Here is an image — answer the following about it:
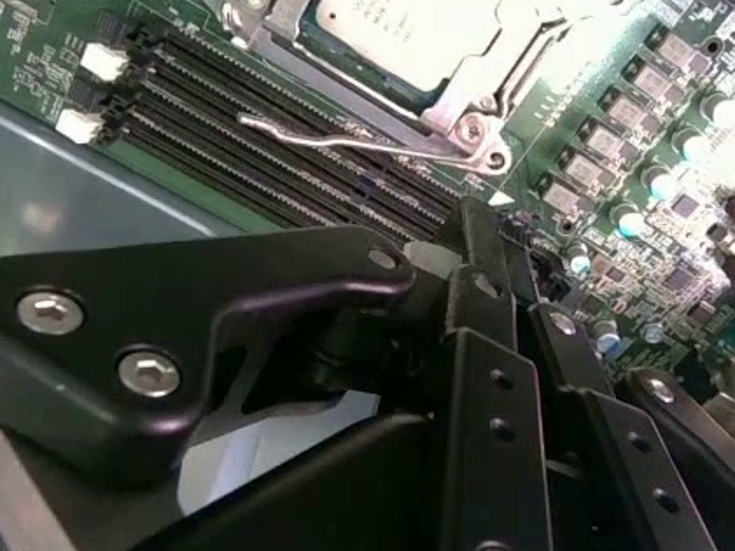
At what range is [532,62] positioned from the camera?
7.40 inches

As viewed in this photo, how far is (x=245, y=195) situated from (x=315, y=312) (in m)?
0.12

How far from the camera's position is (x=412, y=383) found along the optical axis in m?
0.11

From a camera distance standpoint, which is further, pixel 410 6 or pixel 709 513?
pixel 410 6

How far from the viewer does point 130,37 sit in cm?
18.6

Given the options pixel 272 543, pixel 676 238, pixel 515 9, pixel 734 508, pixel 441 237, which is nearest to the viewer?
pixel 272 543

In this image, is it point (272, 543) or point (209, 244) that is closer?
point (272, 543)

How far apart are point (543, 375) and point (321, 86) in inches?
4.77

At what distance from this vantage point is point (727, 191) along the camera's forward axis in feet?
0.67

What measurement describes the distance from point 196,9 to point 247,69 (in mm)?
20

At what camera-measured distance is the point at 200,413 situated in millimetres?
73

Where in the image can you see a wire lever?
[384, 147]

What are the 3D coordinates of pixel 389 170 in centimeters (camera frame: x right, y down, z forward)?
(0.7, -3.2, 21.0)

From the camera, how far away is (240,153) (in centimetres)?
21.1

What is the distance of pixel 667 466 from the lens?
89mm

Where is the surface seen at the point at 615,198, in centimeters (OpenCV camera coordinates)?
(7.7, -2.4, 20.9)

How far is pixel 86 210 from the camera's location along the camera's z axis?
0.699 ft
